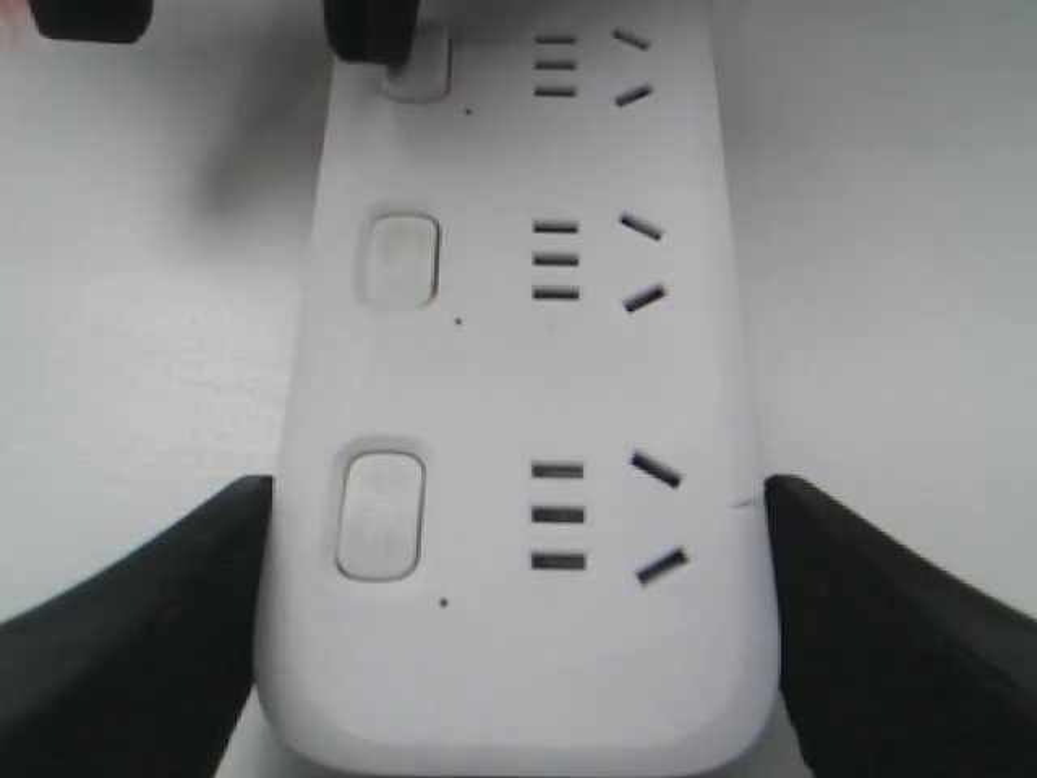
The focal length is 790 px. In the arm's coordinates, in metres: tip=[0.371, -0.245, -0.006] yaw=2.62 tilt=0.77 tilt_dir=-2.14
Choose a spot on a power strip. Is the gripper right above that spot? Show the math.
Power strip: at (488, 391)
Spot straight below the gripper: (526, 565)
Gap right in the picture ≈ -0.005 m
Gap up in the picture ≈ 0.023 m
Picture right, in the arm's axes = (cos(yaw), sin(yaw)) = (cos(2.62), sin(2.62)) = (-0.867, 0.498)
Picture up, in the arm's axes = (-sin(yaw), cos(yaw)) = (-0.498, -0.867)
Move = gap right × picture right + gap up × picture up = -0.005 × (-0.867, 0.498) + 0.023 × (-0.498, -0.867) = (-0.007, -0.022) m
New position = tip + move = (0.371, -0.245) + (-0.007, -0.022) = (0.364, -0.267) m
Length of the move = √((-0.007)² + (-0.022)²) = 0.023 m
Lined up (within 0.02 m)? 0.023 ≥ 0.02, so no
